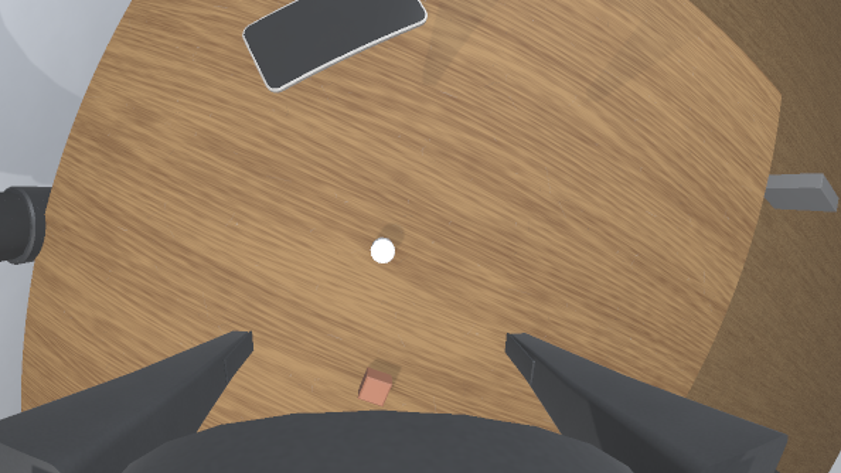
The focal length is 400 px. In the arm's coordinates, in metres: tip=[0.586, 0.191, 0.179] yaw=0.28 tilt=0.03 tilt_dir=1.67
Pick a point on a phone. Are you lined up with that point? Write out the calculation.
Phone: pixel (323, 34)
Going straight down, the gripper lands at: (378, 266)
Offset right in the image ≈ -0.051 m
Offset up in the image ≈ 0.206 m
Image right, in the arm's axes = (cos(yaw), sin(yaw)) = (cos(0.28), sin(0.28)) = (0.961, 0.276)
Image up, in the arm's axes = (-sin(yaw), cos(yaw)) = (-0.276, 0.961)
Move = offset right × image right + offset up × image up = -0.051 × (0.961, 0.276) + 0.206 × (-0.276, 0.961) = (-0.106, 0.184) m
New position = tip + move = (0.586, 0.191) + (-0.106, 0.184) = (0.480, 0.375) m
Distance to move = √((-0.106)² + 0.184²) = 0.212 m
Lined up (within 0.02 m)? 0.212 ≥ 0.02, so no
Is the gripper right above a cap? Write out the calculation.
Cap: pixel (382, 251)
Going straight down, the gripper lands at: (378, 266)
Offset right in the image ≈ 0.003 m
Offset up in the image ≈ 0.016 m
Image right, in the arm's axes = (cos(yaw), sin(yaw)) = (cos(0.28), sin(0.28)) = (0.961, 0.276)
Image up, in the arm's axes = (-sin(yaw), cos(yaw)) = (-0.276, 0.961)
Move = offset right × image right + offset up × image up = 0.003 × (0.961, 0.276) + 0.016 × (-0.276, 0.961) = (-0.002, 0.016) m
New position = tip + move = (0.586, 0.191) + (-0.002, 0.016) = (0.584, 0.207) m
Distance to move = √((-0.002)² + 0.016²) = 0.016 m
Lined up (within 0.02 m)? 0.016 < 0.02, so yes
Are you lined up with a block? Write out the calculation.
Block: pixel (374, 387)
Going straight down, the gripper lands at: (378, 266)
Offset right in the image ≈ -0.004 m
Offset up in the image ≈ -0.103 m
Image right, in the arm's axes = (cos(yaw), sin(yaw)) = (cos(0.28), sin(0.28)) = (0.961, 0.276)
Image up, in the arm's axes = (-sin(yaw), cos(yaw)) = (-0.276, 0.961)
Move = offset right × image right + offset up × image up = -0.004 × (0.961, 0.276) + (-0.103) × (-0.276, 0.961) = (0.025, -0.100) m
New position = tip + move = (0.586, 0.191) + (0.025, -0.100) = (0.611, 0.091) m
Distance to move = √(0.025² + (-0.100)²) = 0.103 m
Lined up (within 0.02 m)? 0.103 ≥ 0.02, so no
